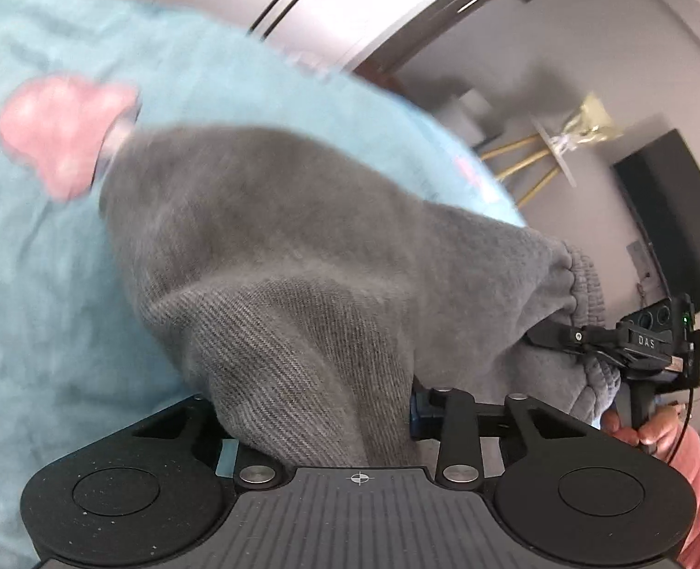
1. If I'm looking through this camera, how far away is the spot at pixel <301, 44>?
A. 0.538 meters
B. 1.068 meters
B. 1.068 meters
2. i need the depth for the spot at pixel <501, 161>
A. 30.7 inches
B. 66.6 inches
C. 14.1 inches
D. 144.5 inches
B. 66.6 inches
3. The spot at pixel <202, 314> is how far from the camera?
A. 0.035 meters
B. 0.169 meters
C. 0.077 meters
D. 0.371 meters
C. 0.077 meters
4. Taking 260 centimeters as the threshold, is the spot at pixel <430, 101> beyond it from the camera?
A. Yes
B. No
B. No
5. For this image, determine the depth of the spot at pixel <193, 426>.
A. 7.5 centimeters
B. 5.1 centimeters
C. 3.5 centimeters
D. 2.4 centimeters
A. 7.5 centimeters
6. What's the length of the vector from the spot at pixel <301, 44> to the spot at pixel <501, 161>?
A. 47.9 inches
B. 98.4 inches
A. 47.9 inches
